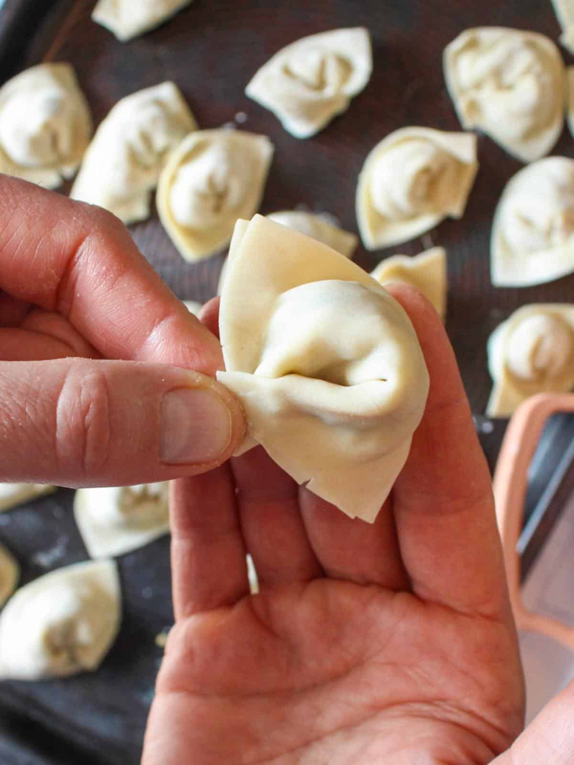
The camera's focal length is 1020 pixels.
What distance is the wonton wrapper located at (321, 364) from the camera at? 18.1 cm
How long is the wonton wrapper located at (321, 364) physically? 5.6 cm
